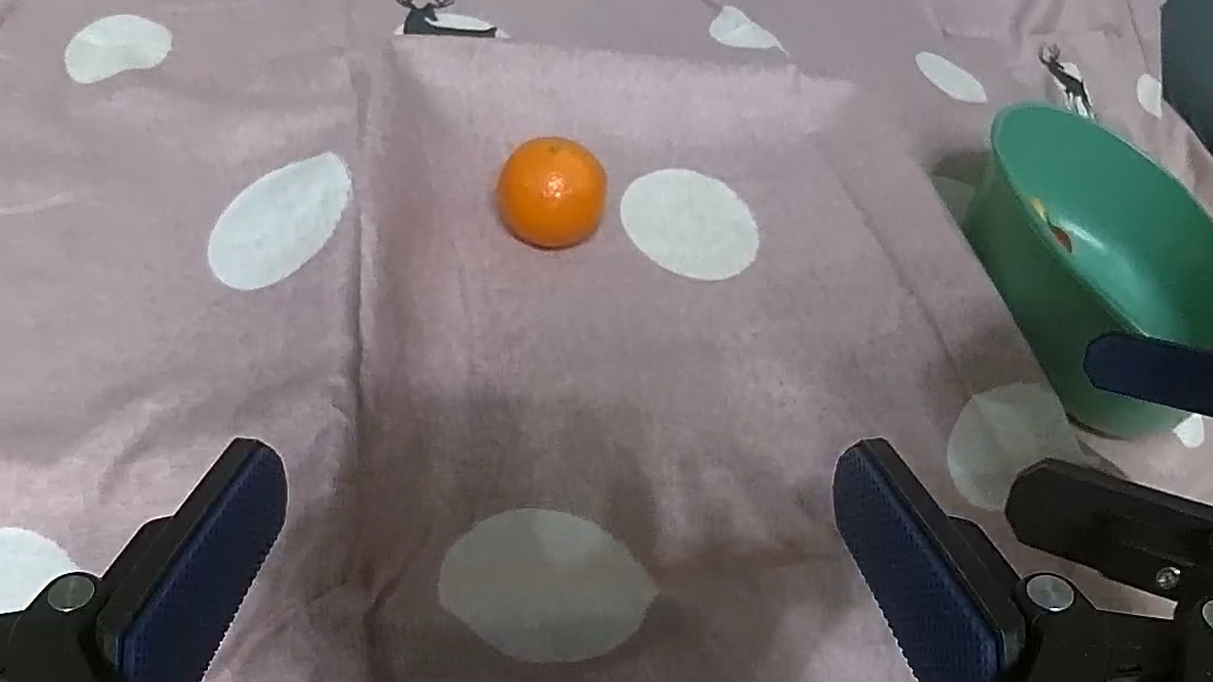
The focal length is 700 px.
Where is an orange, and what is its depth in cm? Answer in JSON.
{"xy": [553, 192], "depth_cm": 27.6}
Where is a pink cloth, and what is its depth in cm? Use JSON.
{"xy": [226, 106], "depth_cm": 31.5}
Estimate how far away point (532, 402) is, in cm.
24.7
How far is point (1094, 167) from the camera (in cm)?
35.0
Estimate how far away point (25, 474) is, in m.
0.174
